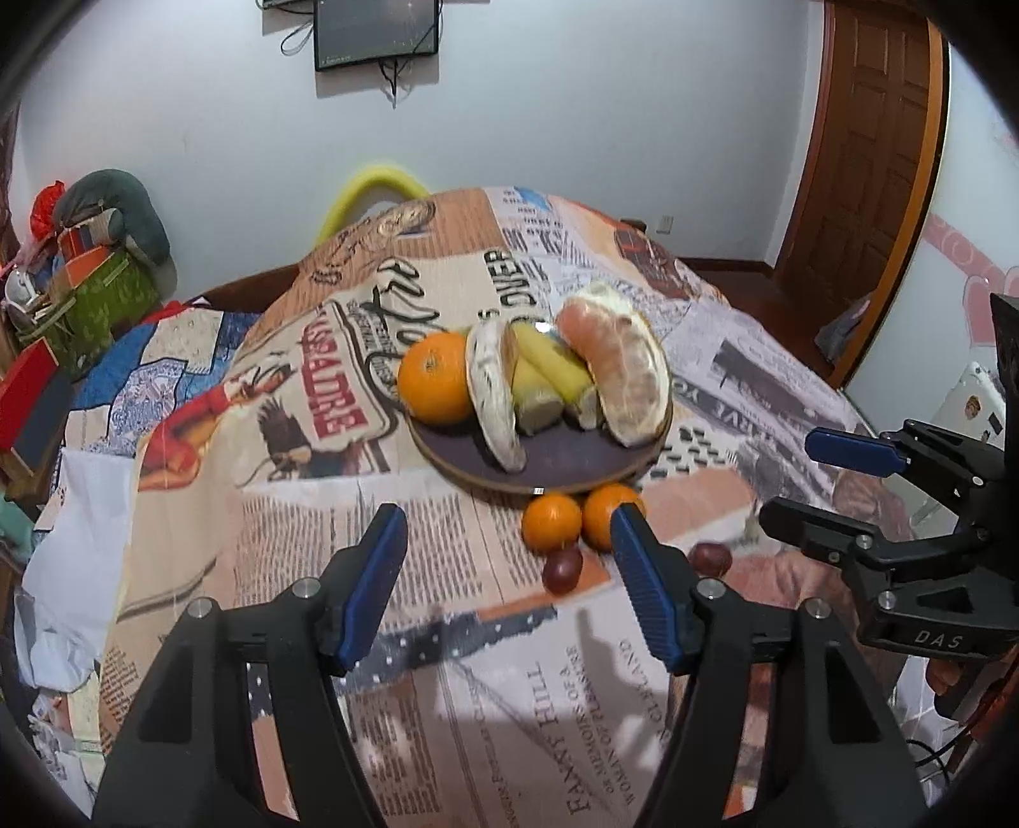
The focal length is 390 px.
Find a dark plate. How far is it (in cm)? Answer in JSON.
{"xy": [567, 458], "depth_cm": 25.4}
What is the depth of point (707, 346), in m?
0.361
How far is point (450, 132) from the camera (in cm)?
111.0
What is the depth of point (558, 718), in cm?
14.0
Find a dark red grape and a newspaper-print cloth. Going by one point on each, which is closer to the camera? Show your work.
Dark red grape: at (560, 573), depth ~ 19.0 cm
Newspaper-print cloth: at (497, 702), depth ~ 14.6 cm
Depths: 14.6 < 19.0
Closer to the camera: newspaper-print cloth
